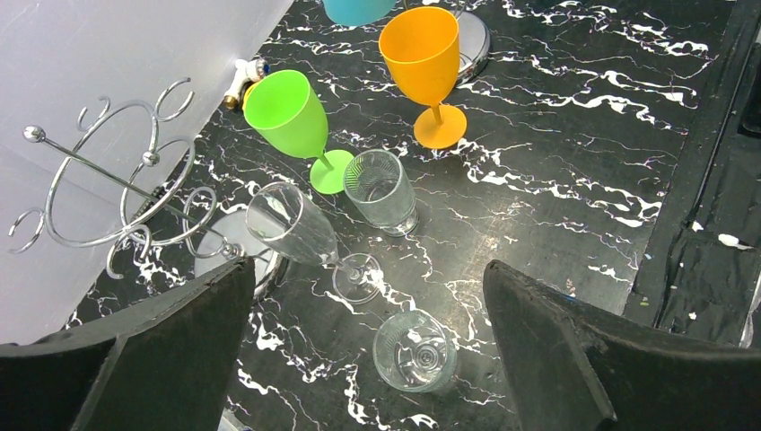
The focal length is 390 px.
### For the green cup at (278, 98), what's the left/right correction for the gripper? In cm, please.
Left: 11.1 cm.

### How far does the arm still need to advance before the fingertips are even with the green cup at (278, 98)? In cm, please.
32.4 cm.

